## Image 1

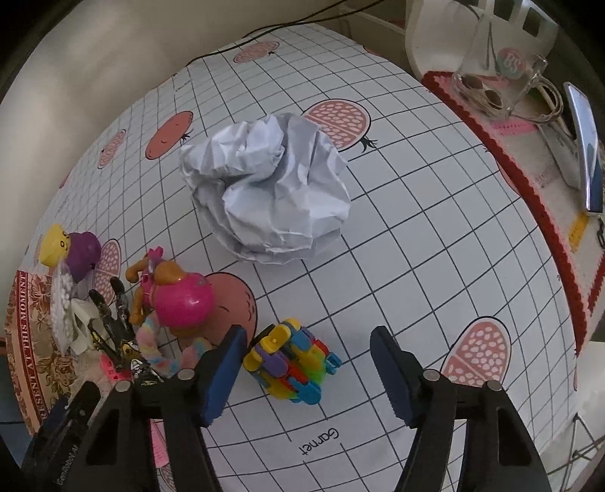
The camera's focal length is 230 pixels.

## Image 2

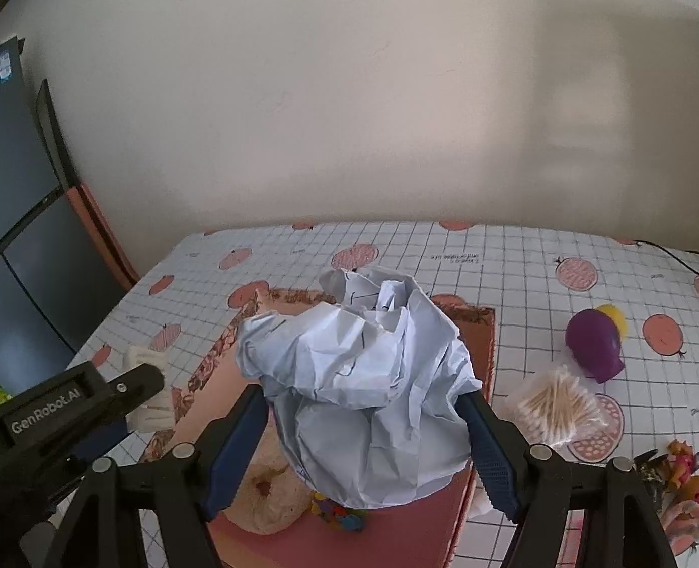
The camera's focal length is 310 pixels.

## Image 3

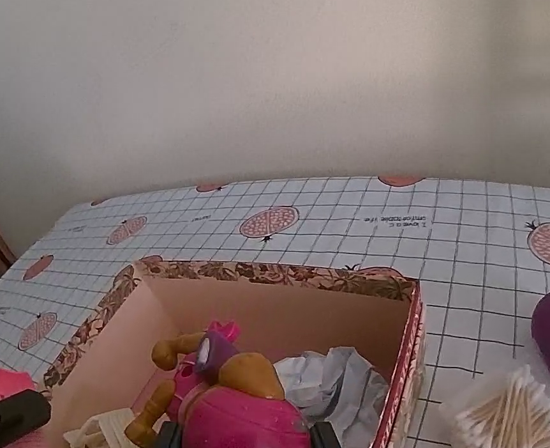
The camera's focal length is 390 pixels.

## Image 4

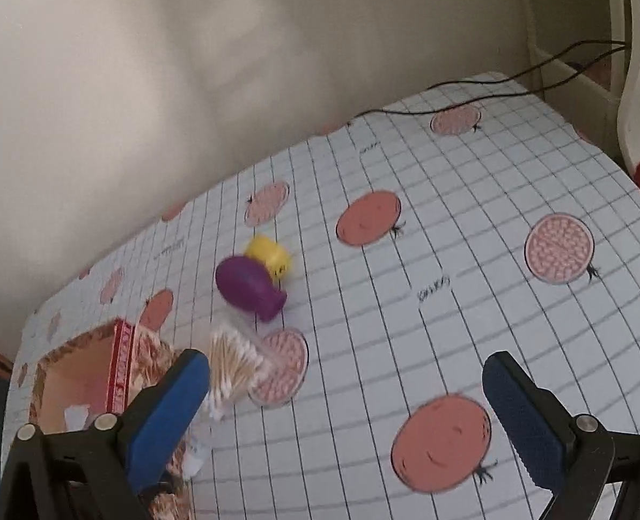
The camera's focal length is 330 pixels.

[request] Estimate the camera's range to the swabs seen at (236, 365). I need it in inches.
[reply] 10.2
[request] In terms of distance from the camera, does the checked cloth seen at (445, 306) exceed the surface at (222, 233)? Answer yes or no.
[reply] No
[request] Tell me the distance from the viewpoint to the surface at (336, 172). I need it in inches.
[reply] 14.9
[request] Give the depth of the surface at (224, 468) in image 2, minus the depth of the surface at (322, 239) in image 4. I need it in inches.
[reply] -10.2
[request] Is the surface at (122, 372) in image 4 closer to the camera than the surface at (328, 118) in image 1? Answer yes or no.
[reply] No
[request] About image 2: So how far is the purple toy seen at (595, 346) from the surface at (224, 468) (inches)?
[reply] 11.6
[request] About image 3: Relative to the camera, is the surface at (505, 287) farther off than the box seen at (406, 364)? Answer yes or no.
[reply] Yes
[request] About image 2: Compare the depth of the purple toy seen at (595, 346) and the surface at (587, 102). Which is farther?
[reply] surface at (587, 102)
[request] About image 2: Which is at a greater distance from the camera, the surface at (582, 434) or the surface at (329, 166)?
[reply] surface at (329, 166)
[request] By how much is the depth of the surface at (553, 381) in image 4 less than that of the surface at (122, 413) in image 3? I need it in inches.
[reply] 3.4
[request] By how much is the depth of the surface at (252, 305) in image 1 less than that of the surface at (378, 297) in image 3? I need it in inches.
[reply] 3.2
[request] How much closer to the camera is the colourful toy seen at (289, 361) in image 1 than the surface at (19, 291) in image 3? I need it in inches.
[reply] 18.0
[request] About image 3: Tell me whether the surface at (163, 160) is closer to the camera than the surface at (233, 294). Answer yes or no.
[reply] No
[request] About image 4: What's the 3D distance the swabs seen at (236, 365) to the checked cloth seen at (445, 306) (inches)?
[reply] 6.9
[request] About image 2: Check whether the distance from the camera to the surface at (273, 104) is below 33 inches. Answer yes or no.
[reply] Yes
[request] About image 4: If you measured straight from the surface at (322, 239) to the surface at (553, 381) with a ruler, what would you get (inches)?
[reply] 9.6
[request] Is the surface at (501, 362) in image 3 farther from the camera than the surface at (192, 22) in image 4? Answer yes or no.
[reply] No
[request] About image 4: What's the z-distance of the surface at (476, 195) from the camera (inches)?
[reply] 10.9
